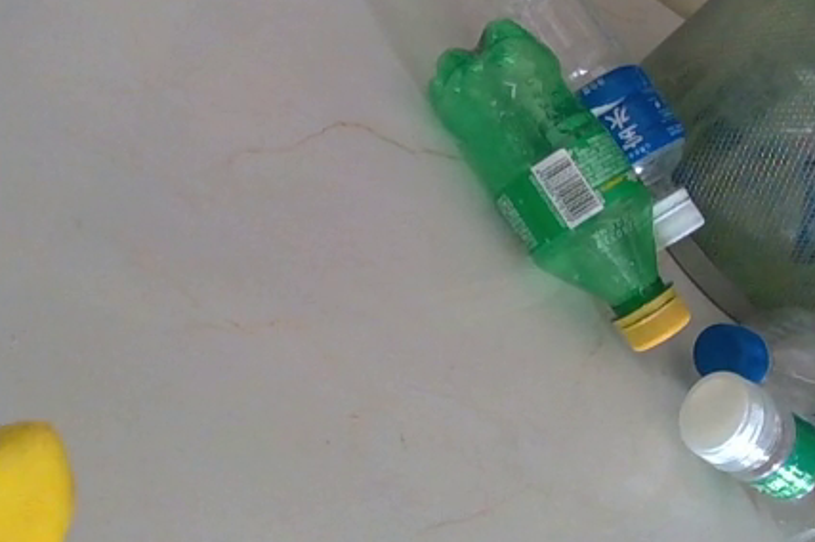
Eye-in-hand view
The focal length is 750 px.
With col = 1 - int(2 * x / width), which index would the green bottle at <554, 170> get, column 1 or column 0?
=> column 0
Counting pixel rows from the top of the image, which of the blue label at <623, 96> or the yellow cap at <661, 319> has the higher row index?
=> the yellow cap
Of the two sideways gaps around the green bottle at <554, 170>, is the gap to the left border the larger one?
=> yes
